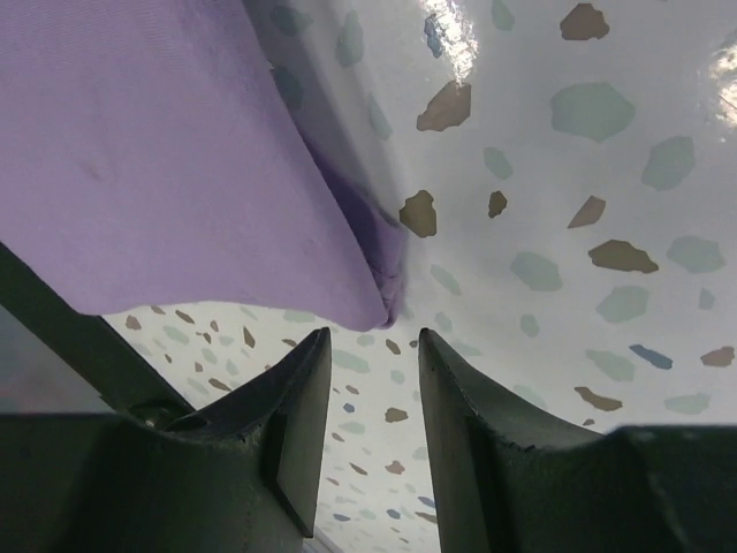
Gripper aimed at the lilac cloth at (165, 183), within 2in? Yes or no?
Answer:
no
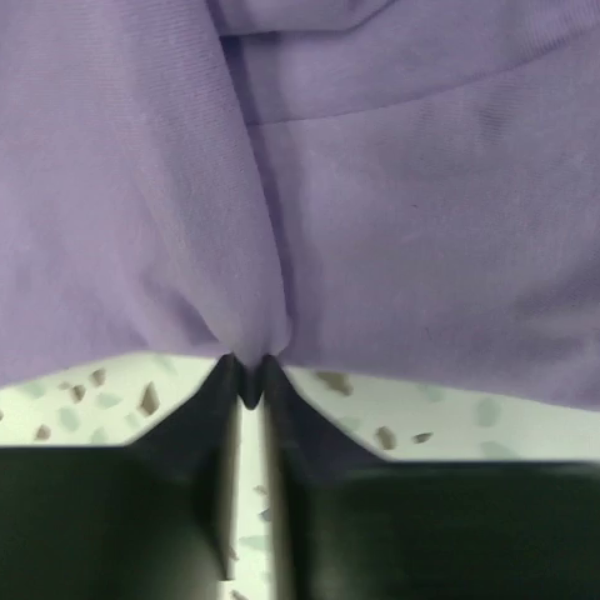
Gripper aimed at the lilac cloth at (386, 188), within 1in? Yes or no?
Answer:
no
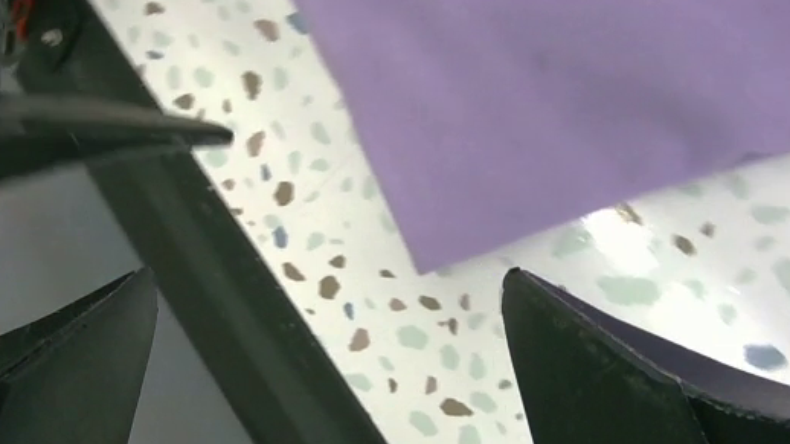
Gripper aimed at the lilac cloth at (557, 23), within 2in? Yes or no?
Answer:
no
